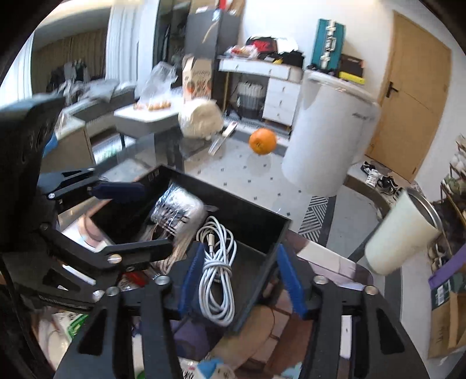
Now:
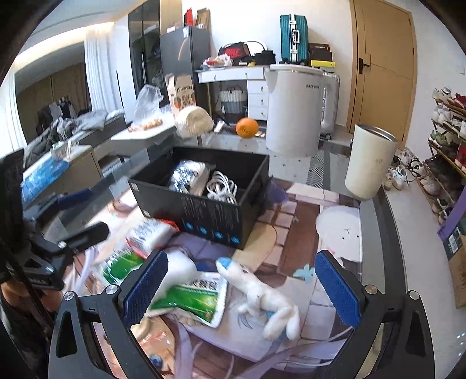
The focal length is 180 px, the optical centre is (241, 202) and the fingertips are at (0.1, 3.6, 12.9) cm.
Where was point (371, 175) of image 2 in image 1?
[398, 256]
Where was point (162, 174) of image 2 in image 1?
[139, 202]
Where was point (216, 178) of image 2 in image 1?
[211, 225]
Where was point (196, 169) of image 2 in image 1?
[186, 210]
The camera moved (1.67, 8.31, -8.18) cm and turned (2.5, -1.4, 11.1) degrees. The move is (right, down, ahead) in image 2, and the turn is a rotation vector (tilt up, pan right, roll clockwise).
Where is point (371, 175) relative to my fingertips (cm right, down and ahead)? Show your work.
Match in image 1: (398, 256)
Lens distortion: too large to triangulate
Depth ≈ 24.0 cm
Right of the camera ≈ 21.7 cm
Down from the camera ≈ -4.4 cm
Offset = (right, down, depth) - fingertips = (21.7, -4.4, 24.0) - (0.1, 3.6, 12.9) = (21.6, -8.0, 11.1) cm
If I closed now, would that point be between the fingertips? no
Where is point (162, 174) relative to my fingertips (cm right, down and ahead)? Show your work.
Match in image 1: (139, 202)
Lens distortion: too large to triangulate
Depth ≈ 28.2 cm
Right of the camera ≈ -13.6 cm
Down from the camera ≈ -4.8 cm
Offset = (right, down, depth) - fingertips = (-13.6, -4.8, 28.2) - (0.1, 3.6, 12.9) = (-13.7, -8.4, 15.3) cm
If I closed now, would that point be between the fingertips? no
